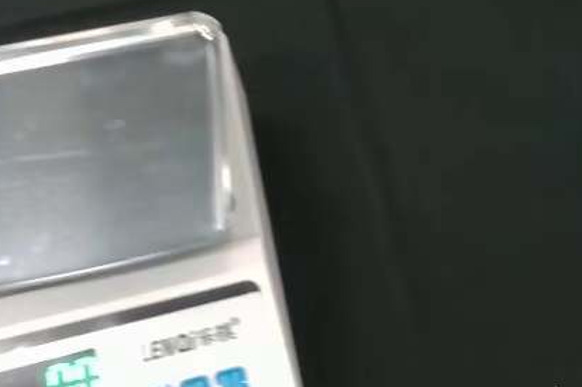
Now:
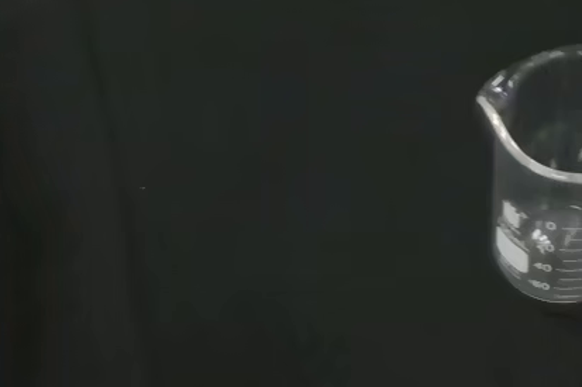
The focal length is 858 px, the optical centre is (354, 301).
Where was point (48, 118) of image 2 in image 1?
[330, 133]
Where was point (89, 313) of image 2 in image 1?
[372, 272]
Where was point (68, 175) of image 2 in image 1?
[349, 174]
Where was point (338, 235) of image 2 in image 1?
[561, 229]
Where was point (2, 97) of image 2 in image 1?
[293, 115]
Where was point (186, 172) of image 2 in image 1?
[439, 177]
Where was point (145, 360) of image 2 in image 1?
[417, 307]
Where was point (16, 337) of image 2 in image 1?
[319, 284]
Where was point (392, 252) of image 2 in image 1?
out of view
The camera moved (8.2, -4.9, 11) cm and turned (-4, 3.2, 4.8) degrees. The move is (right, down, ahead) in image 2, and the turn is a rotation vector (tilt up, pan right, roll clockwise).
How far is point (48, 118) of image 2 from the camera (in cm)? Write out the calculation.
Match in image 1: (330, 133)
Lens distortion: small
Corrected for the turn = (330, 133) rotated by (4, -3.2, -4.8) degrees = (264, 74)
Parallax in x = 264 - 48 = 216 px
Pixels from centre = 264 - 354 = -90 px
Depth = (focal length · move right - pixels from centre · move ahead) / parallax = (858 · 8.2 - (-90) · 11) / 216 = (7035.6 - (-990)) / 216 = 8025.6 / 216 = 37.2 cm
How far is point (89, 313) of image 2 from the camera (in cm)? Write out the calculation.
Match in image 1: (372, 272)
Lens distortion: small
Corrected for the turn = (372, 272) rotated by (4, -3.2, -4.8) degrees = (319, 212)
Parallax in x = 319 - 89 = 230 px
Pixels from centre = 319 - 354 = -35 px
Depth = (focal length · move right - pixels from centre · move ahead) / parallax = (858 · 8.2 - (-35) · 11) / 230 = (7035.6 - (-385)) / 230 = 7420.6 / 230 = 32.3 cm
